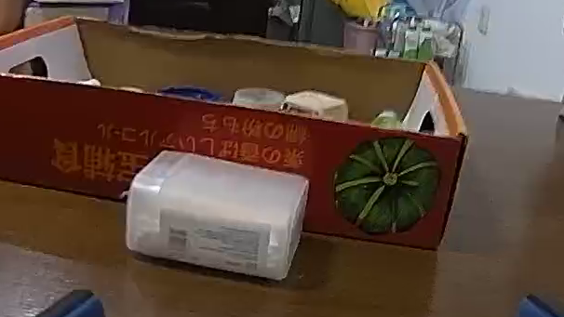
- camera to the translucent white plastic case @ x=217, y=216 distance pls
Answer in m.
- About 0.325m from the camera.
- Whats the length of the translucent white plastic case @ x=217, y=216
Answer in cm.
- I'd put the translucent white plastic case @ x=217, y=216 at 8.5cm.
